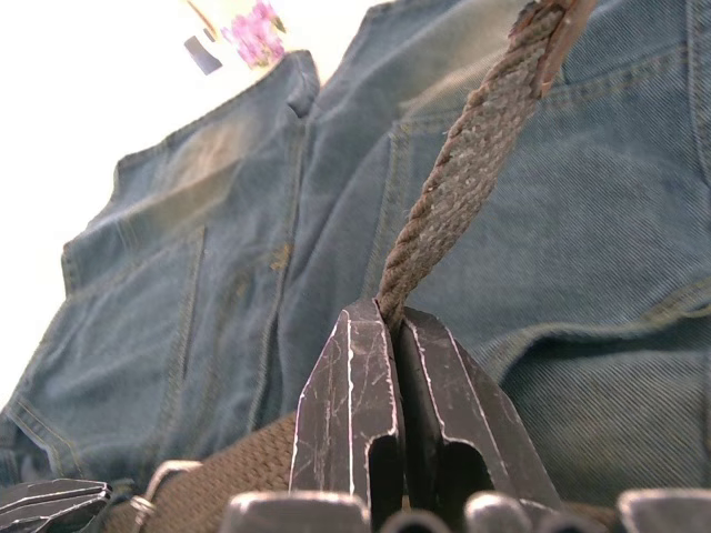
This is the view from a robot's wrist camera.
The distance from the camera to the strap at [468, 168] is 0.085m.
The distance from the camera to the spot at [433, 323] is 0.084m.
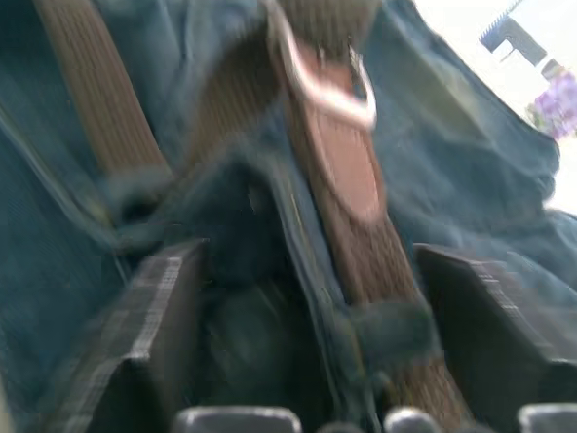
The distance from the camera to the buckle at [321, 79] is 0.108m.
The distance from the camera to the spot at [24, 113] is 0.128m.
